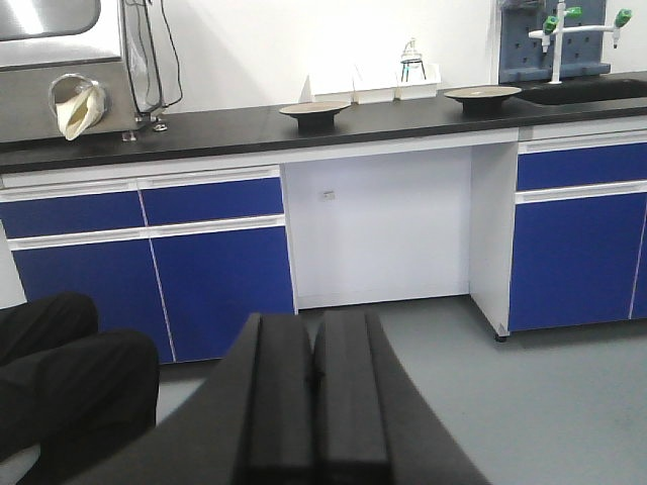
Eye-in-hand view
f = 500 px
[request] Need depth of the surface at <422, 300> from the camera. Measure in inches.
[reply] 76.7 inches
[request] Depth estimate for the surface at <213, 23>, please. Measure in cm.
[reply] 191.1 centimetres
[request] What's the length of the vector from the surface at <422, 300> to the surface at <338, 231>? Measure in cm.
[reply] 44.6 centimetres
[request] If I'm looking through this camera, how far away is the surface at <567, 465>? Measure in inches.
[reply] 47.2 inches
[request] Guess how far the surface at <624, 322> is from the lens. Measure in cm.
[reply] 169.8 centimetres
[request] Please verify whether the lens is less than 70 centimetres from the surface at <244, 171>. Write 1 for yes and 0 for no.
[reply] 0
